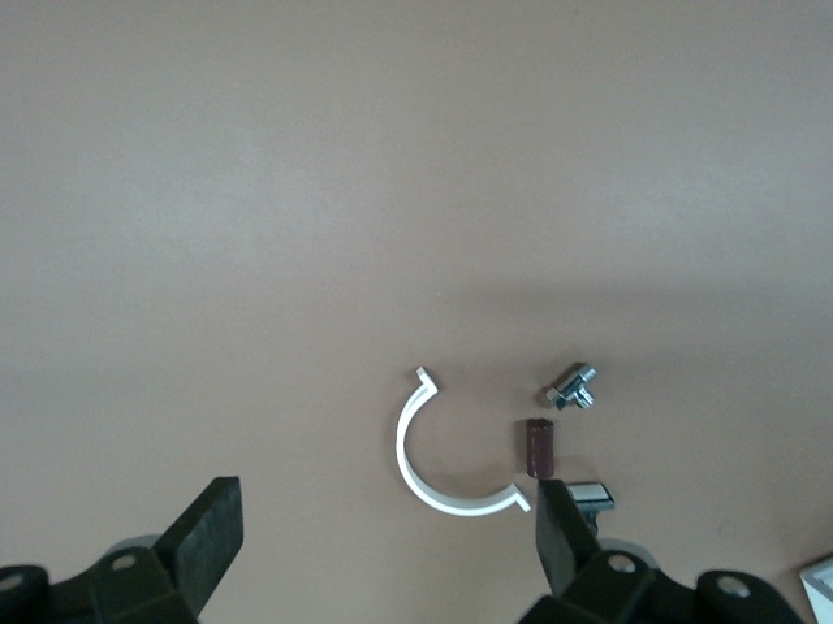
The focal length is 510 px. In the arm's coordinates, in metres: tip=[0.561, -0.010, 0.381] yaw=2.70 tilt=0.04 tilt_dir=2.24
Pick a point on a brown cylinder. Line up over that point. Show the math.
Brown cylinder: at (539, 428)
Where the gripper would land: (399, 337)
Error right in the image ≈ 0.150 m
Error up in the image ≈ -0.099 m
Image right, in the arm's axes = (cos(yaw), sin(yaw)) = (cos(2.70), sin(2.70)) = (-0.904, 0.427)
Image up, in the arm's axes = (-sin(yaw), cos(yaw)) = (-0.427, -0.904)
Move = error right × image right + error up × image up = 0.150 × (-0.904, 0.427) + (-0.099) × (-0.427, -0.904) = (-0.093, 0.154) m
New position = tip + move = (0.561, -0.010) + (-0.093, 0.154) = (0.468, 0.144) m
Length of the move = √((-0.093)² + 0.154²) = 0.180 m
Already lined up (within 0.02 m)? 0.180 ≥ 0.02, so no
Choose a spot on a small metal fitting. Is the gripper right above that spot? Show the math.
Small metal fitting: at (568, 393)
Where the gripper would land: (399, 337)
Error right in the image ≈ 0.181 m
Error up in the image ≈ -0.063 m
Image right, in the arm's axes = (cos(yaw), sin(yaw)) = (cos(2.70), sin(2.70)) = (-0.904, 0.427)
Image up, in the arm's axes = (-sin(yaw), cos(yaw)) = (-0.427, -0.904)
Move = error right × image right + error up × image up = 0.181 × (-0.904, 0.427) + (-0.063) × (-0.427, -0.904) = (-0.137, 0.134) m
New position = tip + move = (0.561, -0.010) + (-0.137, 0.134) = (0.424, 0.124) m
Length of the move = √((-0.137)² + 0.134²) = 0.192 m
Lined up (within 0.02 m)? 0.192 ≥ 0.02, so no
